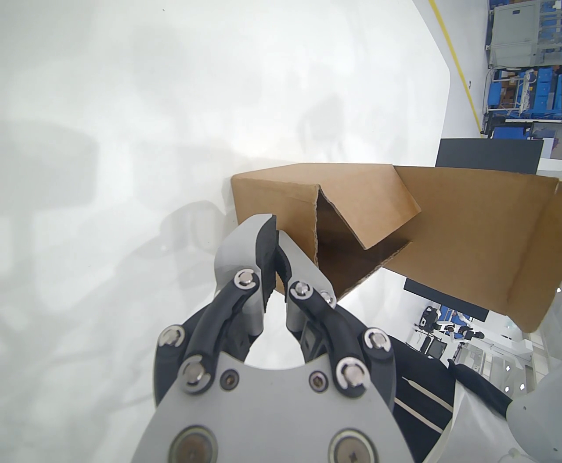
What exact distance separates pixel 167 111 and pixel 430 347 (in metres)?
6.37

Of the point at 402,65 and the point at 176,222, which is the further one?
the point at 402,65

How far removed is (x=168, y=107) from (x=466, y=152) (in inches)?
45.40

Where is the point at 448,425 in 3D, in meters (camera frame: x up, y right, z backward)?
(-0.487, 0.443, -0.471)

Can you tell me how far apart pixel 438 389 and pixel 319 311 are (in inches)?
29.26

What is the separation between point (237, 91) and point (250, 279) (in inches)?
5.25

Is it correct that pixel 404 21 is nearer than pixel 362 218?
No

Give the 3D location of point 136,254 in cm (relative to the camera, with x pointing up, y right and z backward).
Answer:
(-1.3, -8.5, -12.7)

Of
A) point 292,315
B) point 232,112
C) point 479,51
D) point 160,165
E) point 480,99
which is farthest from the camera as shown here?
point 480,99

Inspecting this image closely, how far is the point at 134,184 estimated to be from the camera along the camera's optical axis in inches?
4.62

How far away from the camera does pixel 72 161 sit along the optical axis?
97 millimetres

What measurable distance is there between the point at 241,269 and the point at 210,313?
21 mm

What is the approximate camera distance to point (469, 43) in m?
2.72

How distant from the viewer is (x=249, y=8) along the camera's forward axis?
133 millimetres

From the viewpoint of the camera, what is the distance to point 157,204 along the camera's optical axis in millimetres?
128

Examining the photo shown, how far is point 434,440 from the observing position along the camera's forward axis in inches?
18.34

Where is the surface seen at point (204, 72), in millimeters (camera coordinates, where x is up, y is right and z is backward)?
(102, -43, -127)

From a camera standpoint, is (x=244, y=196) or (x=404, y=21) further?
(x=404, y=21)

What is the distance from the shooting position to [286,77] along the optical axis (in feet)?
0.55

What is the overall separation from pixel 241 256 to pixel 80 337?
0.378 ft

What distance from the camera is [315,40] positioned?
175mm

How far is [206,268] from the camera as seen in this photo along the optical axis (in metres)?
0.16

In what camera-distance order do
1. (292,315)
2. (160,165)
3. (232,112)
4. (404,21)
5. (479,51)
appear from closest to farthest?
1. (292,315)
2. (160,165)
3. (232,112)
4. (404,21)
5. (479,51)
